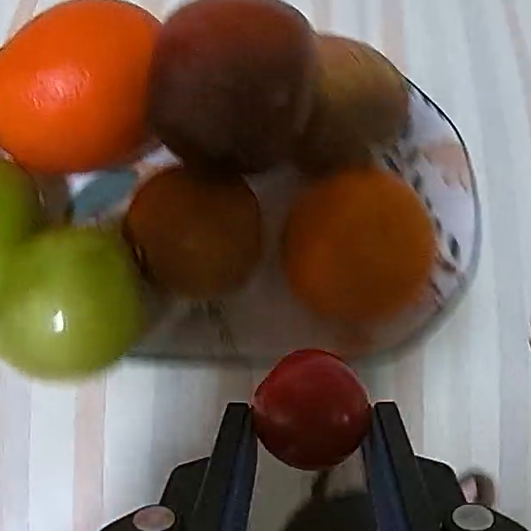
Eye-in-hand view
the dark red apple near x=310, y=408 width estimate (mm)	26
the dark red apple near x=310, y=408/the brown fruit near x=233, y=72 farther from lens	brown fruit
